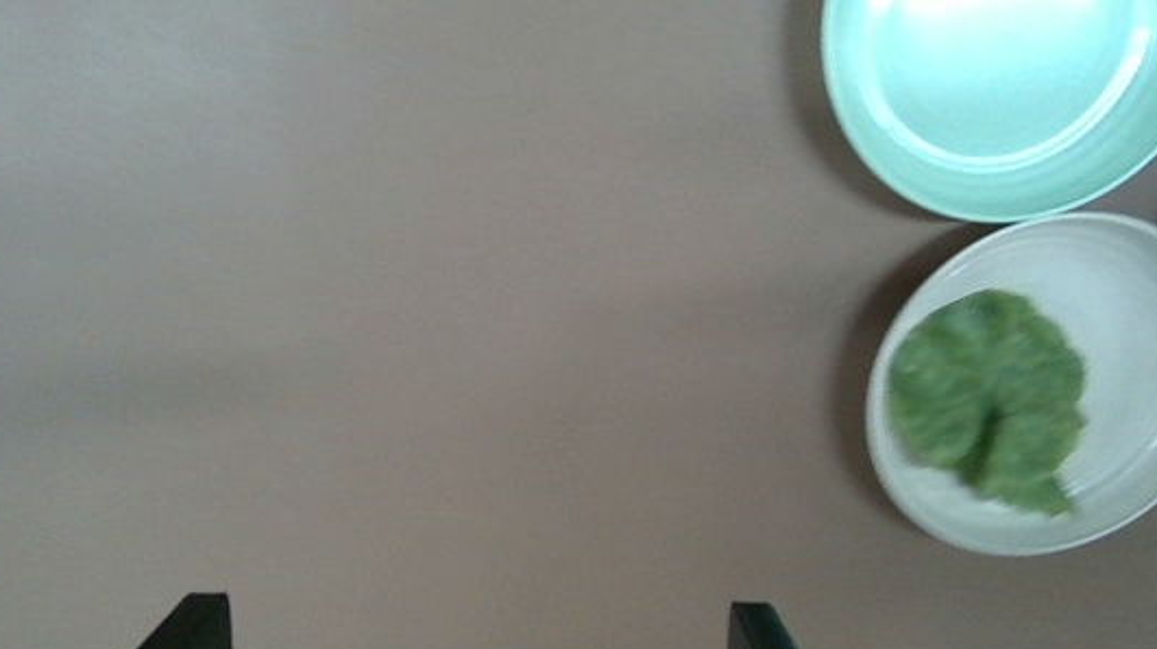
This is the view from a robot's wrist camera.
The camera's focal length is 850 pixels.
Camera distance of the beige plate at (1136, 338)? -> The beige plate at (1136, 338) is at a depth of 46.7 centimeters.
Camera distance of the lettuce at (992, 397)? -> The lettuce at (992, 397) is at a depth of 46.7 centimeters.
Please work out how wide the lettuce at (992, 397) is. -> The lettuce at (992, 397) measures 11.1 centimeters across.
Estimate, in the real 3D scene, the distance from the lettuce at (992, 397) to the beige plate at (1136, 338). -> The straight-line distance between the lettuce at (992, 397) and the beige plate at (1136, 338) is 8.7 centimeters.
